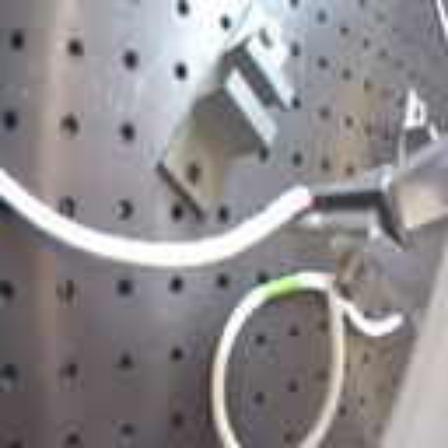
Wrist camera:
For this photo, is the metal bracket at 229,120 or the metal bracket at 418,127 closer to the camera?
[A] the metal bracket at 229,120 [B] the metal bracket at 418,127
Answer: A
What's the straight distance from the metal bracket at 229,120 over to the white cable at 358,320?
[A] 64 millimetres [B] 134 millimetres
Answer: B
